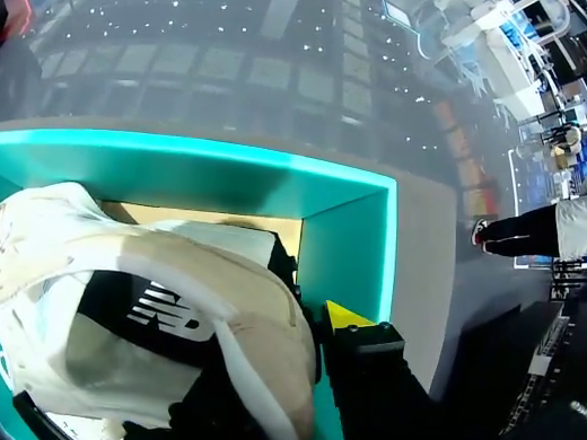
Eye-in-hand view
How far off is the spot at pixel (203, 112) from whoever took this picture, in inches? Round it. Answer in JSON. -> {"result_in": 9}
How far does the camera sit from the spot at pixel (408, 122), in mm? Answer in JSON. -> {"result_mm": 328}
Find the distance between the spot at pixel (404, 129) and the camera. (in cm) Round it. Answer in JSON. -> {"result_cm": 32}
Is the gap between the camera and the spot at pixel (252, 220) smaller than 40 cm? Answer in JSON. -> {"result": true}
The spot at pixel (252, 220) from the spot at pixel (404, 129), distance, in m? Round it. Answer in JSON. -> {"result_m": 0.27}
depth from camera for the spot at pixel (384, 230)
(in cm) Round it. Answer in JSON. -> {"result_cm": 12}
